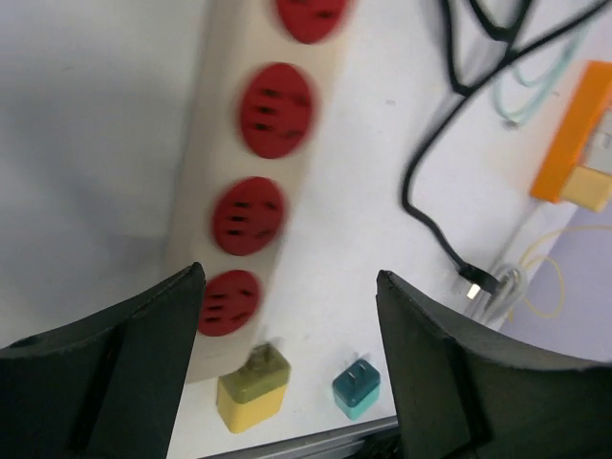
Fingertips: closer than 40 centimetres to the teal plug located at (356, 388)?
yes
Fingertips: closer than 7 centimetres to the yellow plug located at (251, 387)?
no
